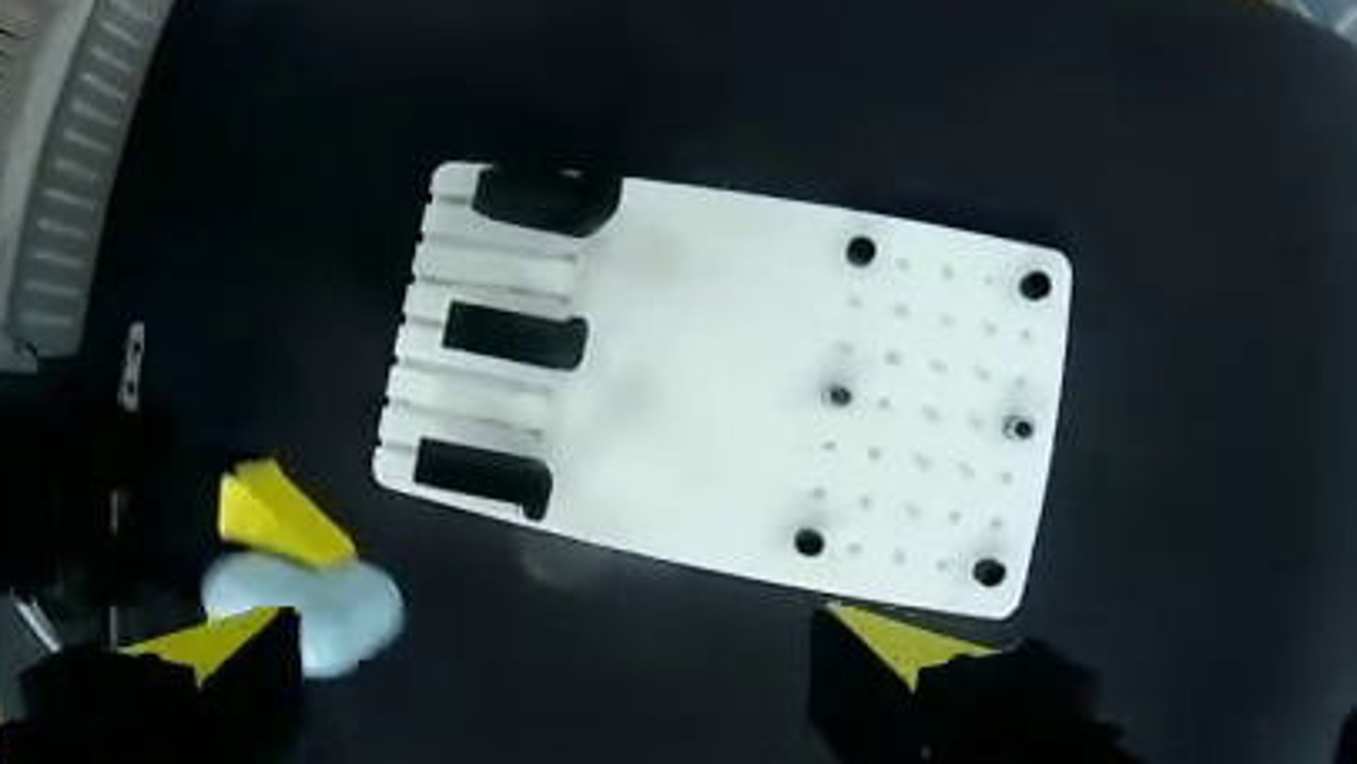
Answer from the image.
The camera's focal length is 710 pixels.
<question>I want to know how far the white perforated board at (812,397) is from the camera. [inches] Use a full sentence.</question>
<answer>By my estimate, the white perforated board at (812,397) is 10.9 in from the camera.</answer>
